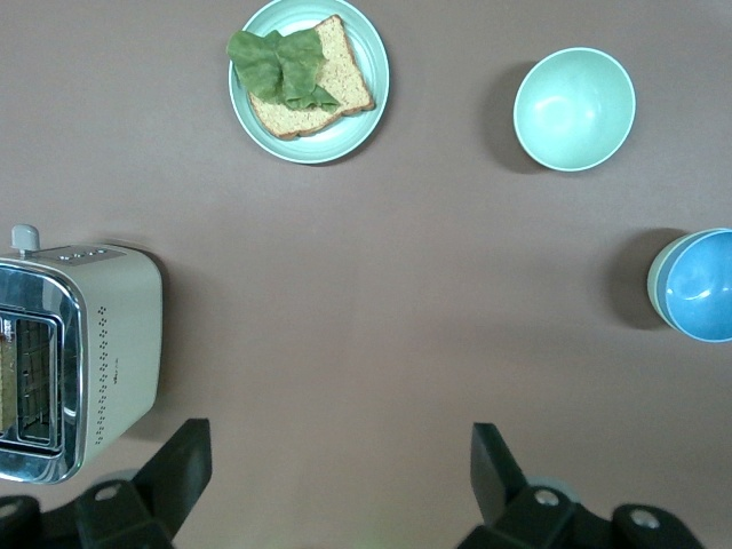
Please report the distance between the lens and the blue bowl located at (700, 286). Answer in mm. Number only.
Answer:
561
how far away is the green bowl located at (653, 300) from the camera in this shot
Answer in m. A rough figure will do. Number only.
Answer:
0.54
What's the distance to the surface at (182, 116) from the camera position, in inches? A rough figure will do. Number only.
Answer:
23
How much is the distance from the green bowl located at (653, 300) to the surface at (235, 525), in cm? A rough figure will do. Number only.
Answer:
68
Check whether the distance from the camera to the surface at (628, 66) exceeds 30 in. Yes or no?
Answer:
No
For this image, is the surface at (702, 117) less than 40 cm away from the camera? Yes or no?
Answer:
No
